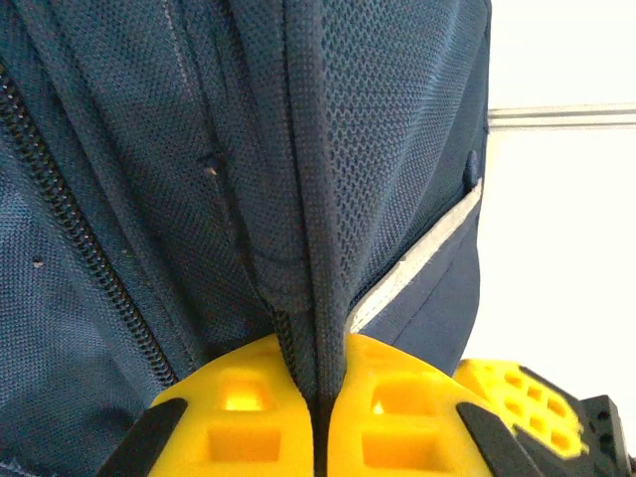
Seen from the camera, the spot at (290, 59) lies at a depth of 5.5 cm.
Along the optical axis, the spot at (541, 322) is offset behind the spot at (287, 251) by 59.3 cm.
Measured from the camera, the farther of the spot at (295, 416) and the spot at (385, 280) is the spot at (385, 280).
The depth of the spot at (352, 150) is 6.6 cm.
The spot at (15, 253) sits 8.6 cm from the camera.
